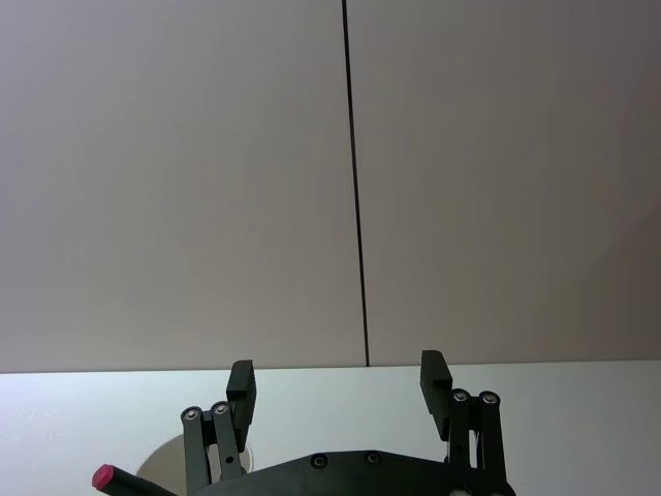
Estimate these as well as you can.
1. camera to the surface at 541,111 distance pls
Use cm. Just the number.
41.1
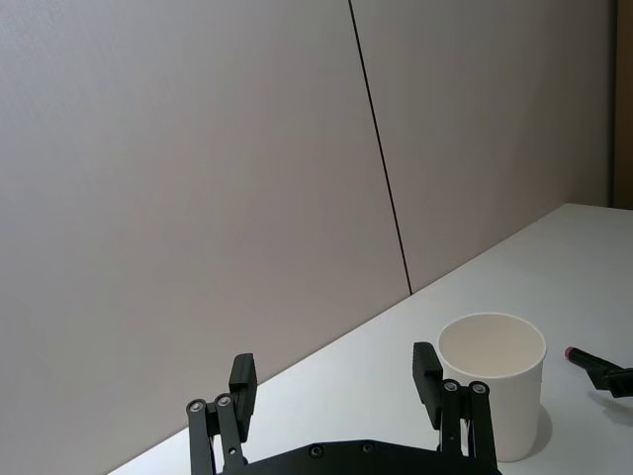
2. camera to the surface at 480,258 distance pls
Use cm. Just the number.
68.7
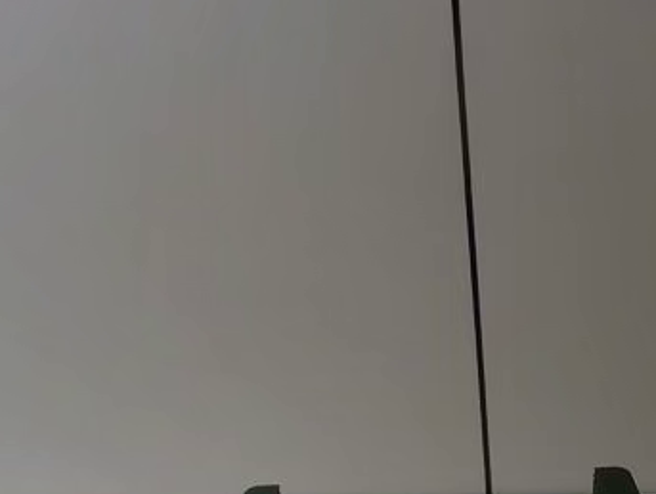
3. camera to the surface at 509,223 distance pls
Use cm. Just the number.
46.7
